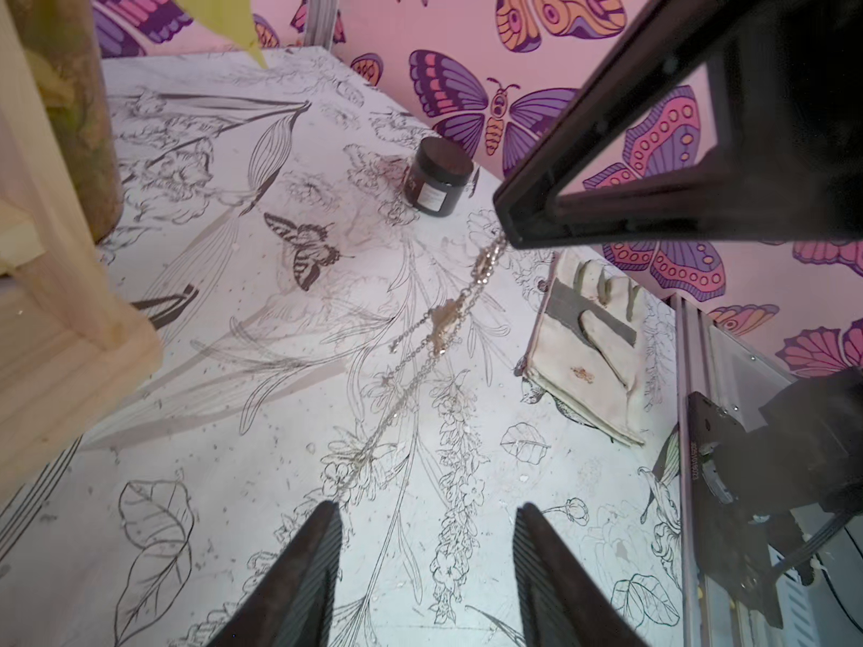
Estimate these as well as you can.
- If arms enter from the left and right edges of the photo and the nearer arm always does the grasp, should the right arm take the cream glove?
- Yes.
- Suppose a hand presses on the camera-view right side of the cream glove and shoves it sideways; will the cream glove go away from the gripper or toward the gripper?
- Toward the gripper.
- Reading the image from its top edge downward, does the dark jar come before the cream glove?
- Yes.
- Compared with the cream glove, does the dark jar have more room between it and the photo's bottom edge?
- Yes.
